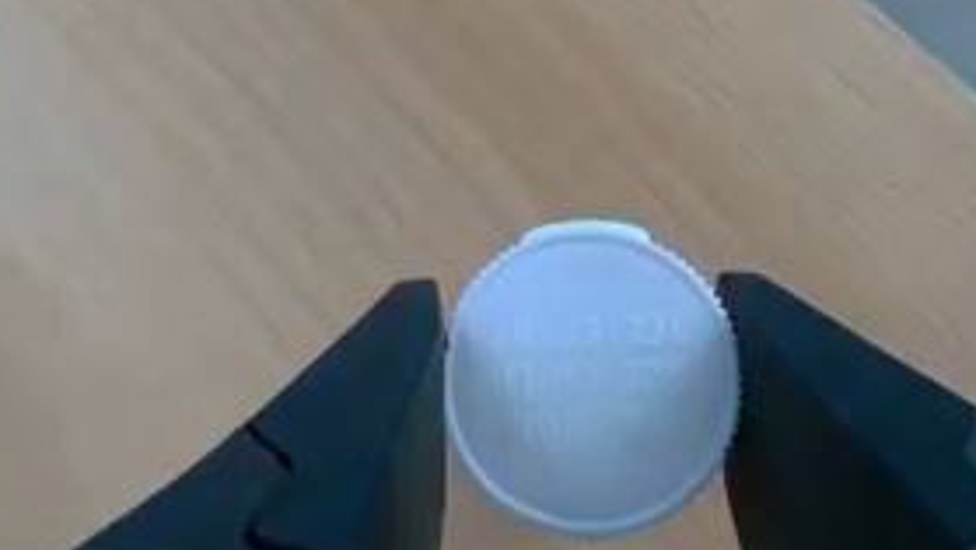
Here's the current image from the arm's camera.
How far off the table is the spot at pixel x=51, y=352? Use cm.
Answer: 0.0 cm
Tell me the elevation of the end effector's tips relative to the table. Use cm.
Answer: 4.8 cm
